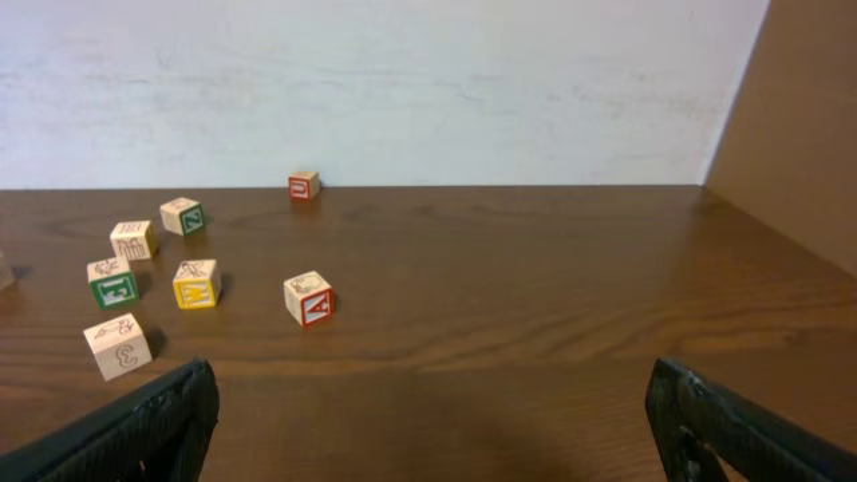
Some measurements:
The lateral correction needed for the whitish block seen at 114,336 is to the left.
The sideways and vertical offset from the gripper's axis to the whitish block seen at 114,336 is 8.5 in left and 4.5 in down.
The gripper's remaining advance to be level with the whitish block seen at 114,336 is 6.6 in.
